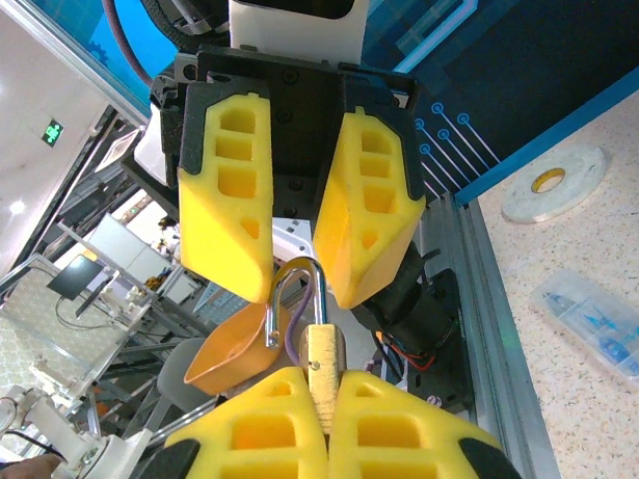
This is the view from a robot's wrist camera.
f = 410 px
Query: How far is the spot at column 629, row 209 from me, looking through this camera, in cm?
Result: 38.0 cm.
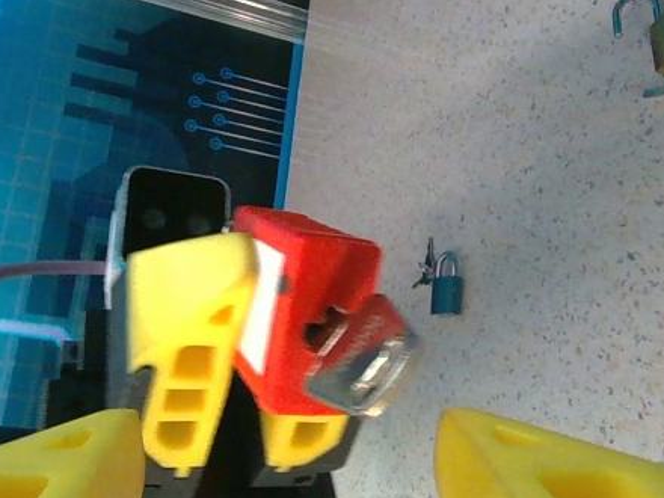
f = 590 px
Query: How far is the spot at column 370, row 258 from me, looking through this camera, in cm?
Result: 12.5 cm.
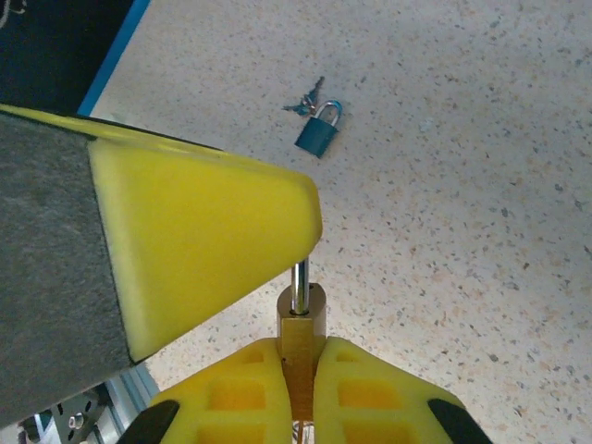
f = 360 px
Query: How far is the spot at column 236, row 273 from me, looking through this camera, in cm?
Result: 6.3 cm.
